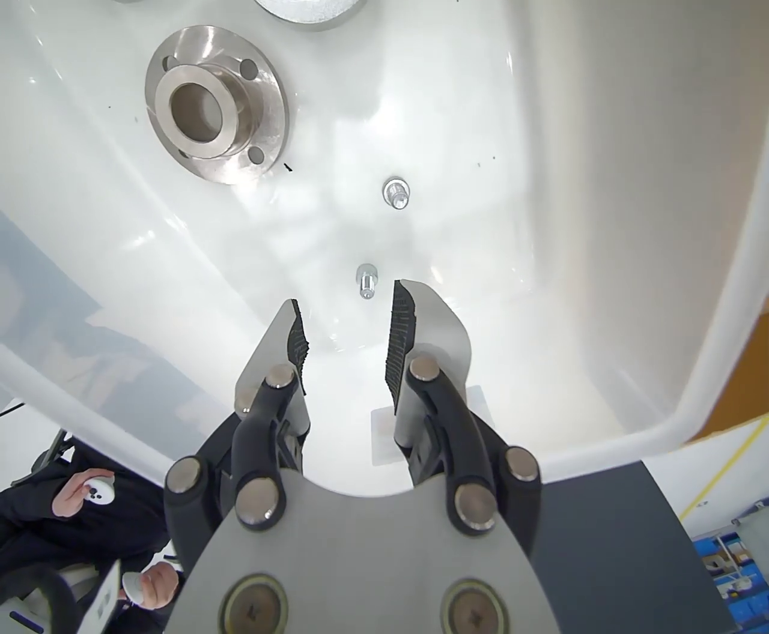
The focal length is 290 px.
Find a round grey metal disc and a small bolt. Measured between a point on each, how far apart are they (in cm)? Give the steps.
Round grey metal disc: pixel (217, 47), depth ≈ 9.9 cm
Small bolt: pixel (367, 278), depth ≈ 16.5 cm
Difference across the image ≈ 9.4 cm
Depth difference = 16.5 - 9.9 = 6.6 cm
Total distance = √(difference across the image² + depth difference²) = √(9.4² + 6.6²) = 11.5 cm
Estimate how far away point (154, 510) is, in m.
0.750
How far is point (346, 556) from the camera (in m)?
0.050
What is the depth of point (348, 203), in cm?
14.4
